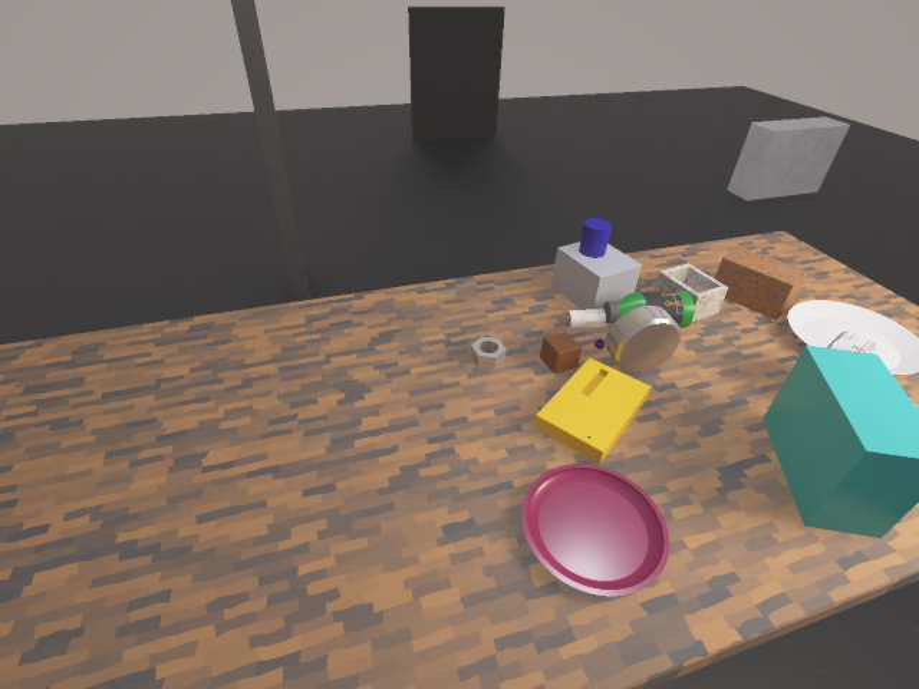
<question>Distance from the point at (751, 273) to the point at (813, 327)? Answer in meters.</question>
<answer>0.11</answer>
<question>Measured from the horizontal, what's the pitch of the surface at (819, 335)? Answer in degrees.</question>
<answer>0</answer>
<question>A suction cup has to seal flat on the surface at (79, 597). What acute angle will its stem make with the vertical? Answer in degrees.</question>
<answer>0</answer>
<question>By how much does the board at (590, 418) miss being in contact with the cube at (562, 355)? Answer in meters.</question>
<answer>0.01</answer>
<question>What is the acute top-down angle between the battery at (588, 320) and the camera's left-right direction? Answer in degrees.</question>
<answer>7</answer>
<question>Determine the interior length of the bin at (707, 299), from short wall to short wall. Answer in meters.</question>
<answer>0.06</answer>
